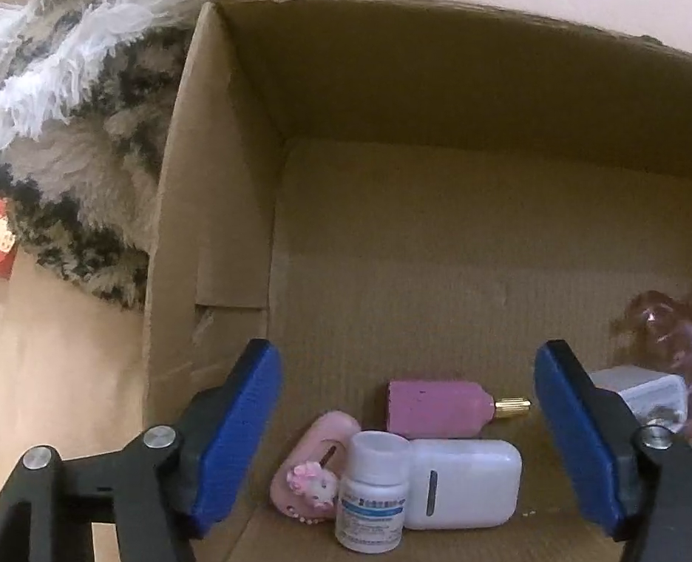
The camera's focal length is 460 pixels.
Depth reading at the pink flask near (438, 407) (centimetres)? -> 18.0cm
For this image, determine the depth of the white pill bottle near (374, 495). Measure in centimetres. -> 15.8cm
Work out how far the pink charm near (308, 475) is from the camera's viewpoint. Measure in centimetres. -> 17.4cm
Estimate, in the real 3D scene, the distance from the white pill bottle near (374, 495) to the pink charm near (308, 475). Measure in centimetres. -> 3.0cm
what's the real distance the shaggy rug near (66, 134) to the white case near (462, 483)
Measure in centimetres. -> 22.9cm
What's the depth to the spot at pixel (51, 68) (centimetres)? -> 16.9cm
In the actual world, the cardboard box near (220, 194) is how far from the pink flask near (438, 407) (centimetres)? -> 11.7cm
